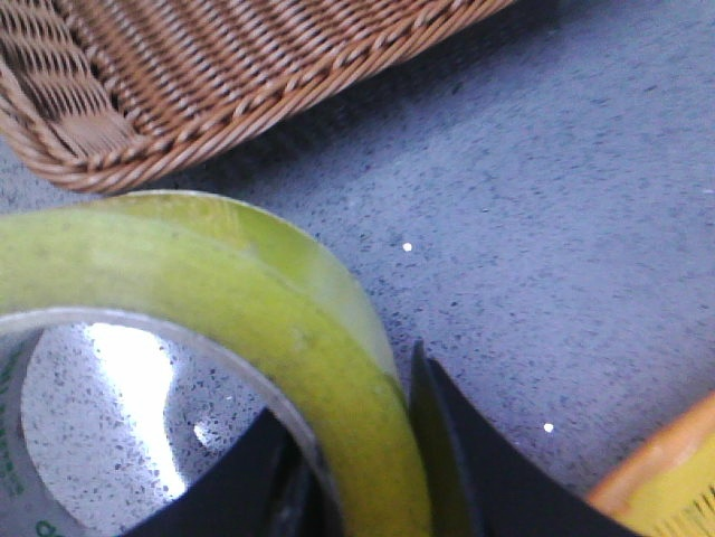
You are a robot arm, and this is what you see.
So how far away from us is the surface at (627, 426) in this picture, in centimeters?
26.7 centimeters
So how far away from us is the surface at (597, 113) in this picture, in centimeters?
31.3 centimeters
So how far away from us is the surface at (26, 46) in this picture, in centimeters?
22.8 centimeters
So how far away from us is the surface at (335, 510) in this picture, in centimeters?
8.5 centimeters
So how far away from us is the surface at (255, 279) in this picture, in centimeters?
7.9 centimeters
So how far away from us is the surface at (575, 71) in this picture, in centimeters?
31.9 centimeters
